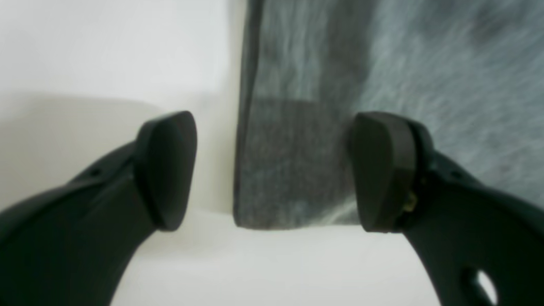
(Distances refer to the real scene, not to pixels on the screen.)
distance between point 41,141 and point 448,20: 186 mm
point 137,178 camera distance: 78 mm
point 448,20 depth from viewpoint: 119 mm
distance between point 137,178 and point 122,3: 84 mm
